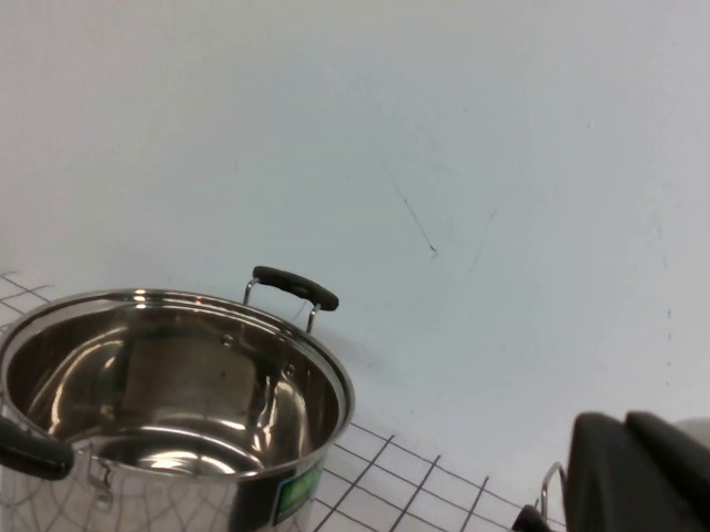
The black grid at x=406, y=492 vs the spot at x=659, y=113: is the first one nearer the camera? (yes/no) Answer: No
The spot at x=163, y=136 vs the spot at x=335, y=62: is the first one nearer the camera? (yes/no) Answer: No
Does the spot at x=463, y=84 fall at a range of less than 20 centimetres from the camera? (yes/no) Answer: No
